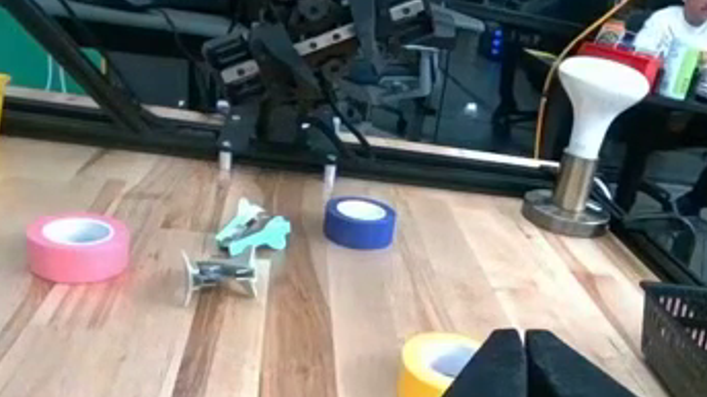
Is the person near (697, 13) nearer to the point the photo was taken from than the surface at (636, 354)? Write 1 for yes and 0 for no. 0
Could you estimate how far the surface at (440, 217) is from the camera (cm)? Approx. 68.2 centimetres.
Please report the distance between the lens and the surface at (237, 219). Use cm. Approx. 55.5 centimetres.
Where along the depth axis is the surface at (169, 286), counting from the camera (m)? Approx. 0.476 metres.
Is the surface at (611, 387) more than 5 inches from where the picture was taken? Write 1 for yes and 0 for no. 0
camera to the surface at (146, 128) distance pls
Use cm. Approx. 74.2 centimetres.
